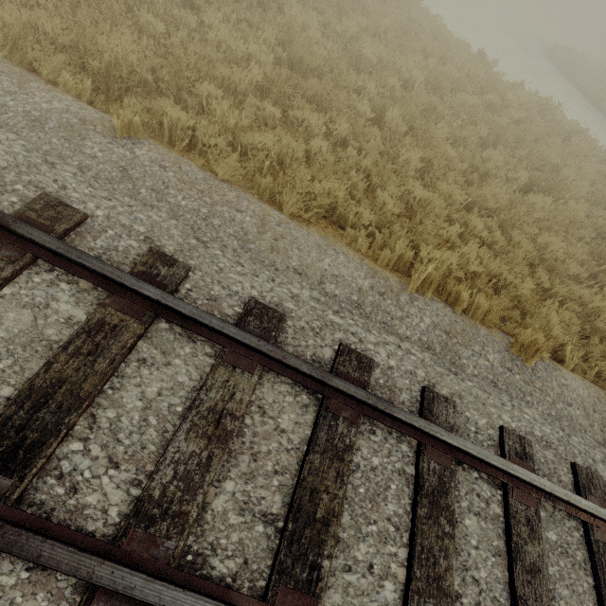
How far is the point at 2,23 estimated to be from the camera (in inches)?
157

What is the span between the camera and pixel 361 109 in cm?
646

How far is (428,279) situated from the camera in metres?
4.22

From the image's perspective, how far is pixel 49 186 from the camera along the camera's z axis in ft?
8.96

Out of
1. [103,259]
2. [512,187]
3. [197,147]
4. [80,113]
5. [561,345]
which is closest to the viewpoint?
[103,259]

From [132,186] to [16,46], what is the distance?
105 inches

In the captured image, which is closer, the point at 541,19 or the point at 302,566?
the point at 302,566

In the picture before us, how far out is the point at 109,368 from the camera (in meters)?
2.17

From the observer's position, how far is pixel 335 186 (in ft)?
14.3

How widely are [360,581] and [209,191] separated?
3.90 m

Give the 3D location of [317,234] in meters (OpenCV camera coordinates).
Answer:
(0.20, -0.94, 4.14)

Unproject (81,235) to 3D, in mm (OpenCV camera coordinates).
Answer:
(-1913, -586, 2621)

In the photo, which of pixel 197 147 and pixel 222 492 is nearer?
pixel 222 492

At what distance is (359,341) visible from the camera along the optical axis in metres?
3.14

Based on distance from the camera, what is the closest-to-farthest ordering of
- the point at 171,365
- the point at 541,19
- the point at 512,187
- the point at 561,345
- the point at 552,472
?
the point at 171,365
the point at 552,472
the point at 561,345
the point at 512,187
the point at 541,19

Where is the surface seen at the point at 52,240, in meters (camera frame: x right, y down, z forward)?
(-1.88, -0.47, 2.28)

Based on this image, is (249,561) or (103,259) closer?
(249,561)

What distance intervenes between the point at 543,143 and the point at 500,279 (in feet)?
26.3

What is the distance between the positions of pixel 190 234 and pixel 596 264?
31.0 feet

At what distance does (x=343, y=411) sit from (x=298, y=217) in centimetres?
295

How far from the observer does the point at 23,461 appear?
5.85 ft

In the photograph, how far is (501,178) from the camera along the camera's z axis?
24.7 ft
